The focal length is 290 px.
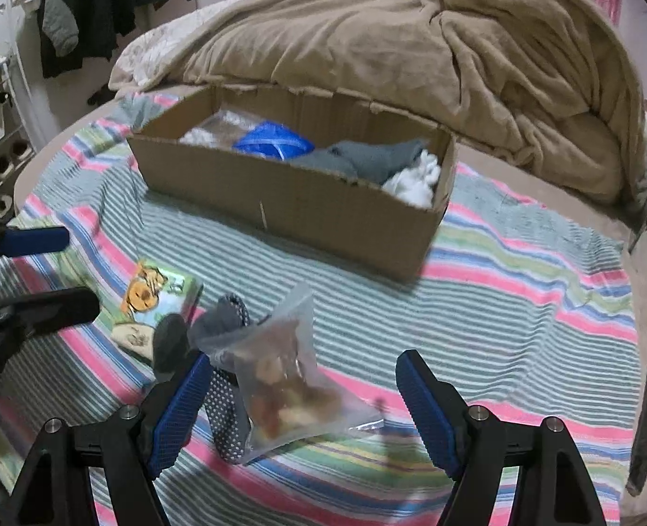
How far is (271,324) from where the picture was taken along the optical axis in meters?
0.153

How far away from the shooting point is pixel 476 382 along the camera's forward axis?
145 mm

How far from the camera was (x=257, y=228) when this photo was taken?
212 mm

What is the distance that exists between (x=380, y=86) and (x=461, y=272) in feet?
1.175

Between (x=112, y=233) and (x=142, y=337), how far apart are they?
11.2 centimetres

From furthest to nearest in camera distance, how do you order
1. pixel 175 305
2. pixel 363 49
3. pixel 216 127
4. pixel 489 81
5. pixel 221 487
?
pixel 363 49 > pixel 489 81 > pixel 216 127 > pixel 175 305 > pixel 221 487

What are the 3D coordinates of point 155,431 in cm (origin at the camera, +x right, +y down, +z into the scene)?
(-4.5, 4.6, 6.0)

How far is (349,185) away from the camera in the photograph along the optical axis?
0.485ft

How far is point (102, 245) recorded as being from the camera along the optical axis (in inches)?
7.72

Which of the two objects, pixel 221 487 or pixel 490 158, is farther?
pixel 490 158

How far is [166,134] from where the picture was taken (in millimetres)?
231

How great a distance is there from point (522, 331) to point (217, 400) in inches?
7.81

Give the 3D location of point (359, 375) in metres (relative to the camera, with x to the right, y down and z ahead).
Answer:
(0.021, 0.064, 0.157)

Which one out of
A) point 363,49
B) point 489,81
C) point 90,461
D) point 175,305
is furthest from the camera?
point 363,49

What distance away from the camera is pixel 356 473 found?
117 millimetres

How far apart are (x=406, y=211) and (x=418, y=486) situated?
0.468 ft

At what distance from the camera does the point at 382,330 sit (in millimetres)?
172

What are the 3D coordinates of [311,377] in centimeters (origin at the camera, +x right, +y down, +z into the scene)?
(-0.6, 6.0, 14.4)

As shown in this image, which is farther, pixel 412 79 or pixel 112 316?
pixel 412 79

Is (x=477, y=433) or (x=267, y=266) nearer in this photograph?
(x=477, y=433)

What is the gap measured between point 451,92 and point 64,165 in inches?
22.78

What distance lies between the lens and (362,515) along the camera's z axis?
0.102 m

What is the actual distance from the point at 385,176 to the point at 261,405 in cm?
17.5
